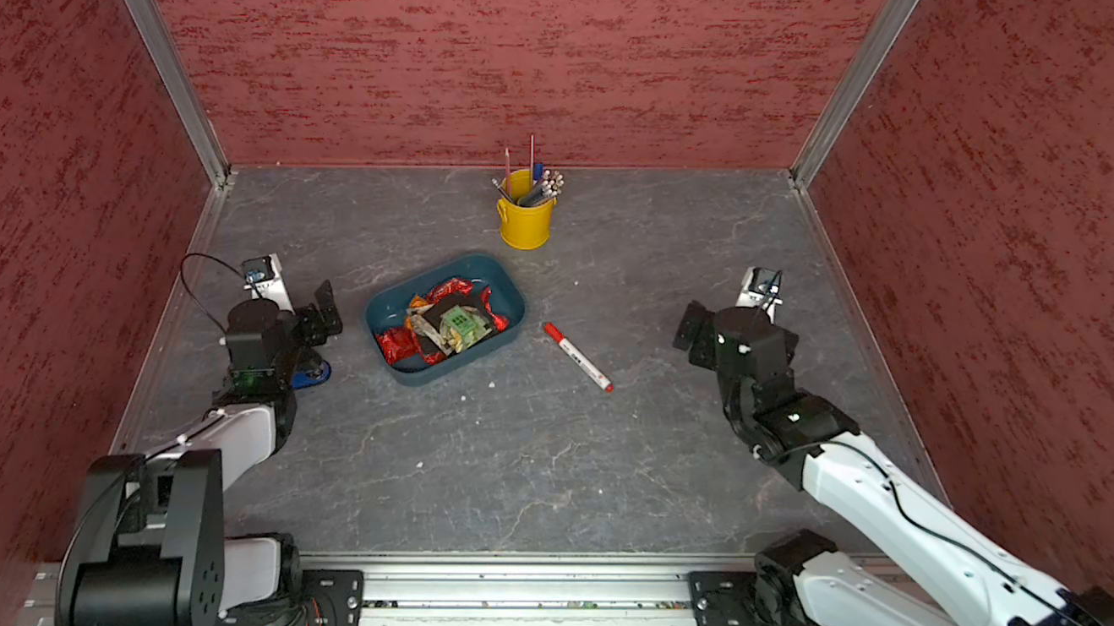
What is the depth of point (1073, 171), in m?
0.70
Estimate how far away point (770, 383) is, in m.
0.63
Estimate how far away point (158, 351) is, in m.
1.03
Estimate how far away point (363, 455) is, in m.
0.87
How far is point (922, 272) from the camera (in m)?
0.94
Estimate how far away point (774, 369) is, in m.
0.62
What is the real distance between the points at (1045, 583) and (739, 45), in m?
0.84
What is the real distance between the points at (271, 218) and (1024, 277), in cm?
115.1
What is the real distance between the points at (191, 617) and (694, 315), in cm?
60.1
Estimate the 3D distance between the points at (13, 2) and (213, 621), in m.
0.72
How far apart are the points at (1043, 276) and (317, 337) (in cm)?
91.0
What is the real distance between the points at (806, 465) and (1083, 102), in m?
0.54
